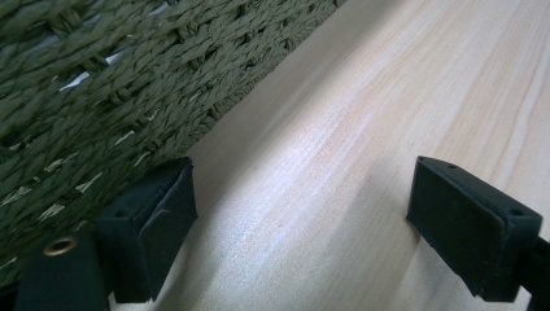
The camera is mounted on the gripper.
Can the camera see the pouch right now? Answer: No.
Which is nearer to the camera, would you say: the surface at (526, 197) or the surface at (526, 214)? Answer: The surface at (526, 214).
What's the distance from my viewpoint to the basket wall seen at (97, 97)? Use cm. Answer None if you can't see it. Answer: 7.3 cm.
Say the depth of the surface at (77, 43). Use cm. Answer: 6.2 cm.
